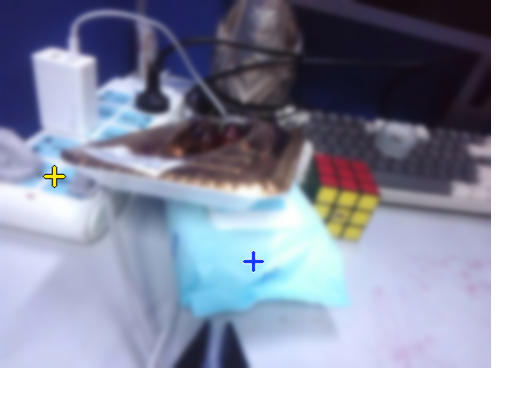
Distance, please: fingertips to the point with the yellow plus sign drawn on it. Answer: 24.1cm
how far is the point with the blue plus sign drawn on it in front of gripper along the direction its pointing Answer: 11.1cm
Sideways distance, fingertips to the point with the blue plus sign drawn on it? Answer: right: 0.9cm
